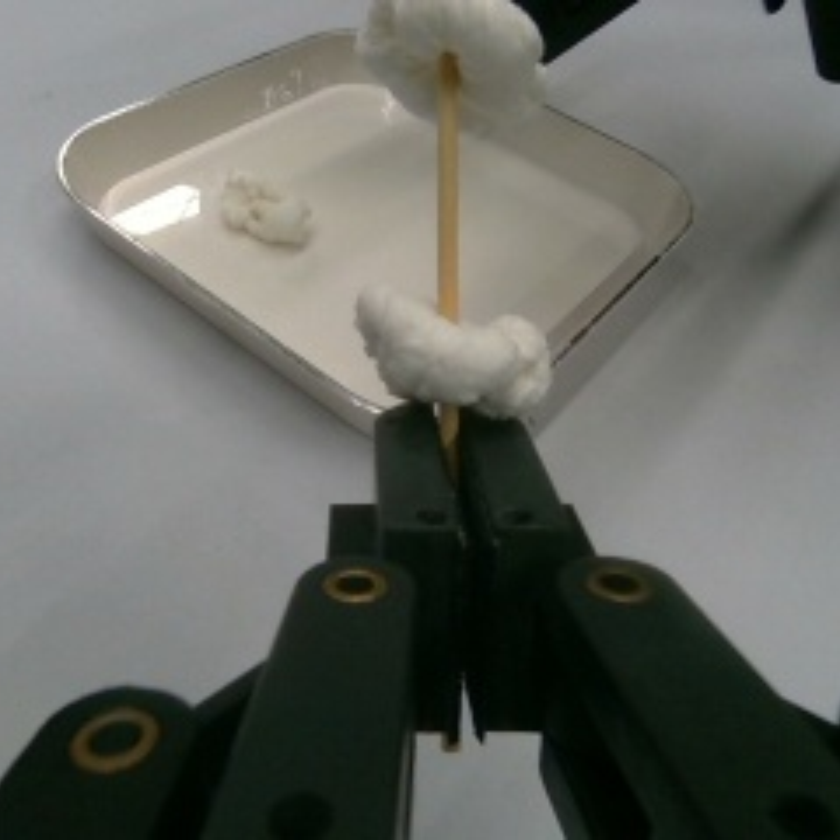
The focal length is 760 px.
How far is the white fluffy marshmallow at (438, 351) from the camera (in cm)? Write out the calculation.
Actual size ≈ 2.1 cm
Edges: (361, 333), (548, 377)
Size in the image = √((548 - 361)² + (377 - 333)²) = 192 px
Distance = focal length · actual size / size in the image = 760 · 2.1 / 192 = 8.3 cm
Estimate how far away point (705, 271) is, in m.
0.245
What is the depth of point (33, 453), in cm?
17.0
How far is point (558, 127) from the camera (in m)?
0.259
